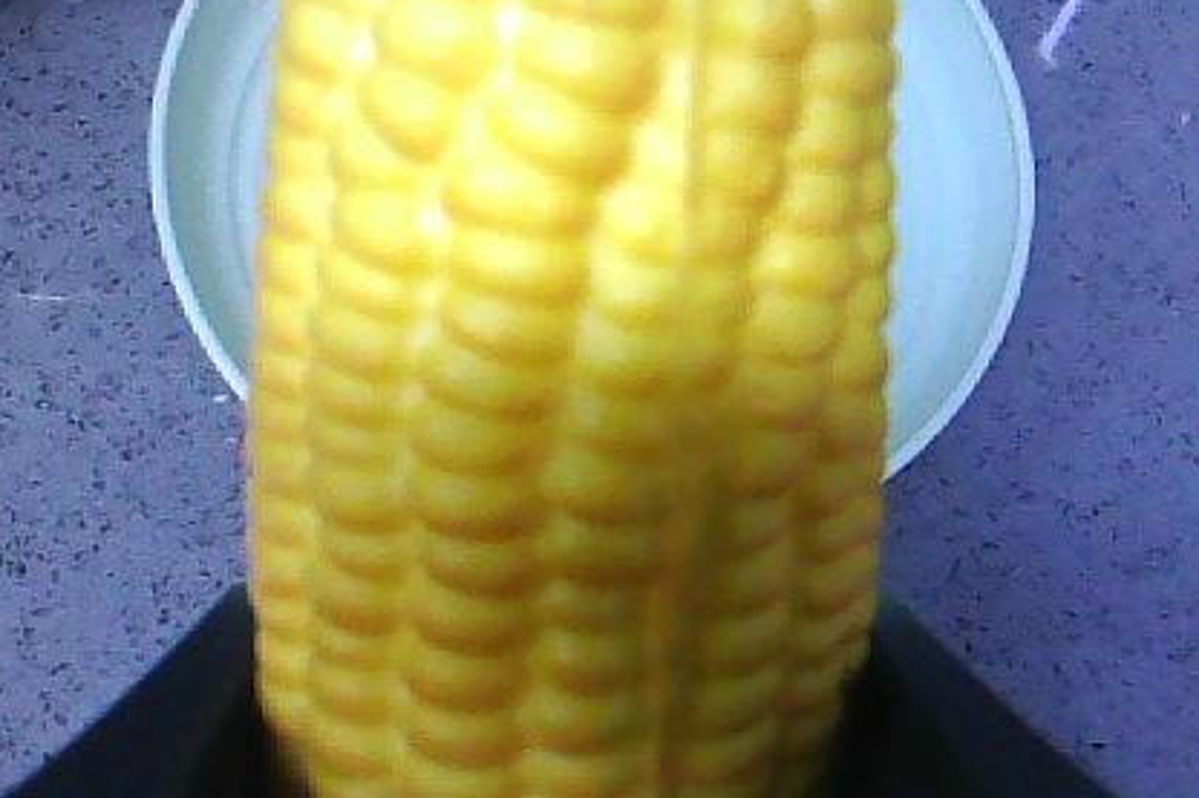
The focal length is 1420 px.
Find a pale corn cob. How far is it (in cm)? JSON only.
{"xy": [572, 419], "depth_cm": 8.4}
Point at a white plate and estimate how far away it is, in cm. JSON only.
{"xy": [961, 131], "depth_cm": 33.8}
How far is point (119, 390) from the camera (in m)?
0.31
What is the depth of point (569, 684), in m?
0.09
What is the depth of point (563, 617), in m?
0.09
